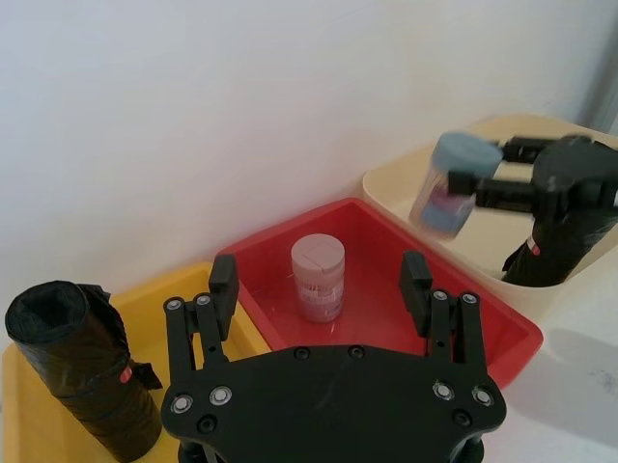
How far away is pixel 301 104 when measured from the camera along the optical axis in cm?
37.6

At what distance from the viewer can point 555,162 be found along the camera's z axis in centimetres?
23.5

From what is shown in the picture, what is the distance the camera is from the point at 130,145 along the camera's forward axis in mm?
295

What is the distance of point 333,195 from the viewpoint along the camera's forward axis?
0.468 meters

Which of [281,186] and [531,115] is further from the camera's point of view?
[531,115]

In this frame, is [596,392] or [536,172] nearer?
[536,172]

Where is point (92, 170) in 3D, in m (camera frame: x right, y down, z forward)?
(-0.163, -0.048, 0.286)

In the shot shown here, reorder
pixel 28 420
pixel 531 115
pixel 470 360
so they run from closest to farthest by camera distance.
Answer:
pixel 470 360, pixel 28 420, pixel 531 115

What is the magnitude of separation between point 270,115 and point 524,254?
26.1cm

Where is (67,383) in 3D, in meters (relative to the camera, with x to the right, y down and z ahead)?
(-0.141, 0.088, 0.220)

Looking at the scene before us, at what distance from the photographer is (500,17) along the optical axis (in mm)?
476

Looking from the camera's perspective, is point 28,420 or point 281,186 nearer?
point 28,420

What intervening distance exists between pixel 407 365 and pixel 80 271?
0.301 m

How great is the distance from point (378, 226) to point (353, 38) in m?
0.194

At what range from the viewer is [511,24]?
0.493 meters

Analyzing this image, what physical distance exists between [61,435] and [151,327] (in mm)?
105

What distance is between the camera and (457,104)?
0.521m

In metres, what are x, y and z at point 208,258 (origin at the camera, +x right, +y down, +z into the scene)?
(-0.103, 0.026, 0.394)

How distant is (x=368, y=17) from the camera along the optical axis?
37.3 centimetres

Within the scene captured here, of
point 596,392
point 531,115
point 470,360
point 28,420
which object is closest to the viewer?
point 470,360

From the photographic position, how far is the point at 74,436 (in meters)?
0.304

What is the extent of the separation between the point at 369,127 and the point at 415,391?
388 mm

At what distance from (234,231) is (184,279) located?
7.2 centimetres
